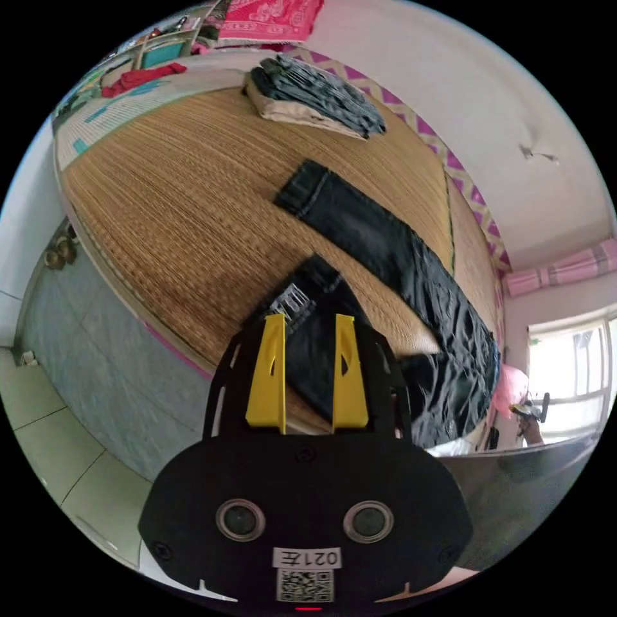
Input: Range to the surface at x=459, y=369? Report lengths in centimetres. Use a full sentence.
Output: In this image, the depth of the surface at x=459, y=369 is roughly 44.6 cm.
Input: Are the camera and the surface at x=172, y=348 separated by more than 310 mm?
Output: no
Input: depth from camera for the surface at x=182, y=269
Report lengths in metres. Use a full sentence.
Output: The camera is separated from the surface at x=182, y=269 by 0.196 m.
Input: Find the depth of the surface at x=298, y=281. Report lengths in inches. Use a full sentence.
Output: The surface at x=298, y=281 appears at a camera distance of 10.4 in.
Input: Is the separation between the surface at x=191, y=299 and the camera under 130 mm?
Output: no
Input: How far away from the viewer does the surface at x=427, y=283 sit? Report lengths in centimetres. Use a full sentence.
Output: The surface at x=427, y=283 appears at a camera distance of 43.1 cm.
